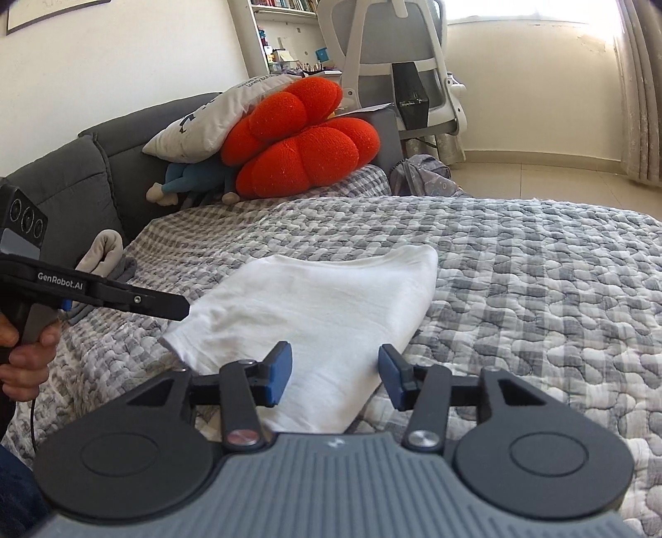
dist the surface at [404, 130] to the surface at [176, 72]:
101.6 cm.
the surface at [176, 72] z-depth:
100.4 cm.
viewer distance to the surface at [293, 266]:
26.5 cm.
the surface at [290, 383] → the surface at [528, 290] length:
18.9 cm.
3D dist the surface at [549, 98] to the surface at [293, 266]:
222.2 cm.
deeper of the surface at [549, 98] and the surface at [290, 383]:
The surface at [549, 98].
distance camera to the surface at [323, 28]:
82.2 cm.
